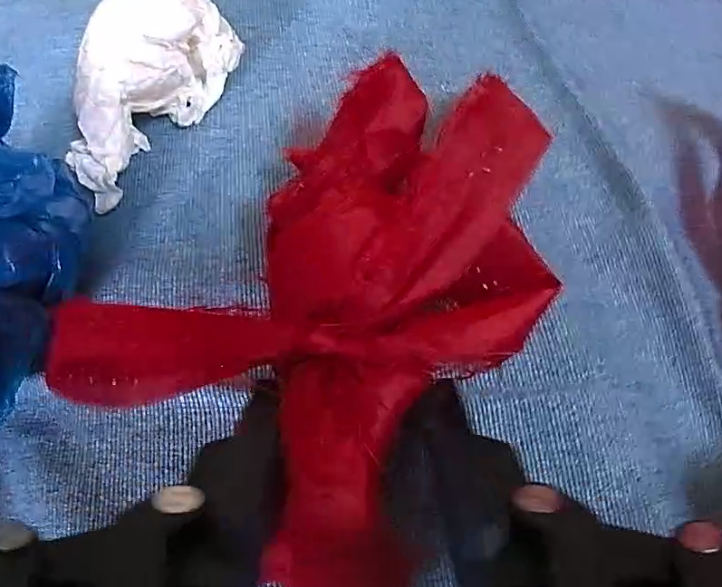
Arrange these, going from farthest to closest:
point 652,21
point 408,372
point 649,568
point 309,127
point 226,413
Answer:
1. point 652,21
2. point 309,127
3. point 226,413
4. point 408,372
5. point 649,568

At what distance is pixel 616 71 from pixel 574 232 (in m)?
0.098

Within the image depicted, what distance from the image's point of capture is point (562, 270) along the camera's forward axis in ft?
0.518

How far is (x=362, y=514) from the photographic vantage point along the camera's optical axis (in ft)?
0.338

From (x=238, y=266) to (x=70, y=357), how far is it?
0.194 ft

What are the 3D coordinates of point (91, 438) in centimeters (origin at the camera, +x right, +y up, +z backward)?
(-6.9, -3.9, -13.0)

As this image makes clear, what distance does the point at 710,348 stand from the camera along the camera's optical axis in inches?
5.81

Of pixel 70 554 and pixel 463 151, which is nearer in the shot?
pixel 70 554

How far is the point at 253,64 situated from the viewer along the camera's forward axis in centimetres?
19.7

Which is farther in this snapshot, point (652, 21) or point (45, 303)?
point (652, 21)

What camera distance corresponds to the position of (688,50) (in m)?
0.228

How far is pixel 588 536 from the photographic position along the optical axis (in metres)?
0.072

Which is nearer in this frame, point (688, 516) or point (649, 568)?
point (649, 568)

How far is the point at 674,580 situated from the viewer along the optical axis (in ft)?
0.212

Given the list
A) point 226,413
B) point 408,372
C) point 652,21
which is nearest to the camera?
point 408,372

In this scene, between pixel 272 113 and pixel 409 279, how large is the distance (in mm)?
102

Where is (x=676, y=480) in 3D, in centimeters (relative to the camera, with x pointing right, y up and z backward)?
(8.5, -5.2, -12.8)

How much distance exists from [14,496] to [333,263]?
4.13 inches

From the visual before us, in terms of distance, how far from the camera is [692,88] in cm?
21.0

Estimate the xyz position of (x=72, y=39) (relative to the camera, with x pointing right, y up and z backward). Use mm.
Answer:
(-129, 111, -204)

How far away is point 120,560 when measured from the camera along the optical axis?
0.066 meters

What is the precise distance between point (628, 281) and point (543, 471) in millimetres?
66
